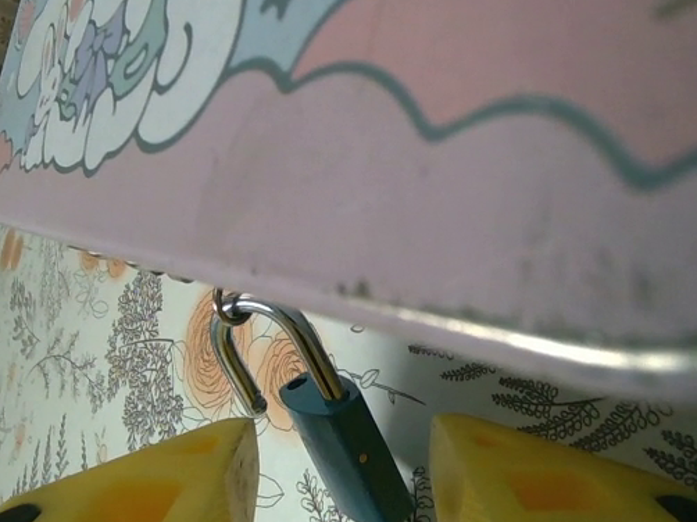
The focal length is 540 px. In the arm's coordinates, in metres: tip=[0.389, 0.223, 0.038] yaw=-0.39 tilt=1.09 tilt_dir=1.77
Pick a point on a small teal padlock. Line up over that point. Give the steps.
Small teal padlock: at (350, 460)
Going straight down, the gripper lands at: (344, 440)
Gap right in the image ~ 0.002 m
Gap up in the image ~ -0.004 m
Image right, in the arm's axes = (cos(yaw), sin(yaw)) = (cos(-0.39), sin(-0.39)) = (0.925, -0.380)
Image up, in the arm's axes = (-sin(yaw), cos(yaw)) = (0.380, 0.925)
Move = gap right * image right + gap up * image up = 0.002 * (0.925, -0.380) + (-0.004) * (0.380, 0.925) = (0.000, -0.004) m
New position = tip + move = (0.389, 0.223) + (0.000, -0.004) = (0.389, 0.219) m
Distance to move = sqrt(0.000**2 + (-0.004)**2) = 0.004 m
Lined up before the move (within 0.02 m)? 0.004 < 0.02, so yes
